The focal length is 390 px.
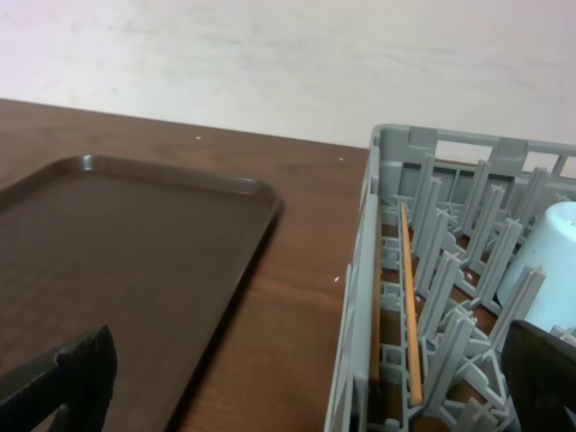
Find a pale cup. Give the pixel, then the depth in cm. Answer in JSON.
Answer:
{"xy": [575, 264], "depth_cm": 24.6}

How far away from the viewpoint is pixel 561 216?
0.263 metres

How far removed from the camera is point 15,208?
1.442 ft

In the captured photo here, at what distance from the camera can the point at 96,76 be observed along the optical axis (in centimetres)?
66.1

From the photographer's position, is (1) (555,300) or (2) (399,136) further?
(2) (399,136)

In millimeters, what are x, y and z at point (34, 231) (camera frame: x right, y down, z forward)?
(-258, 15, 406)

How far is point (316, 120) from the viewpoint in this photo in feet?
1.978

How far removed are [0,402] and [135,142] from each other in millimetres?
583

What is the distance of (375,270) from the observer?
0.234 metres

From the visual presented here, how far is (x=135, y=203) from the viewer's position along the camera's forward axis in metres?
0.456

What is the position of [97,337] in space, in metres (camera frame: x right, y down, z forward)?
(-0.043, 0.028, 0.091)

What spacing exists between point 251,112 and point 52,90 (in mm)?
370

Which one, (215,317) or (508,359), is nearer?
(508,359)

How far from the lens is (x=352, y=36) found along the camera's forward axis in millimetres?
528

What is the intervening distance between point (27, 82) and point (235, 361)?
0.689 m

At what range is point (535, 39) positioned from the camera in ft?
1.573

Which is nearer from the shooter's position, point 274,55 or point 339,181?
point 339,181

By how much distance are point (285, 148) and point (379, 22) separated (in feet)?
0.717
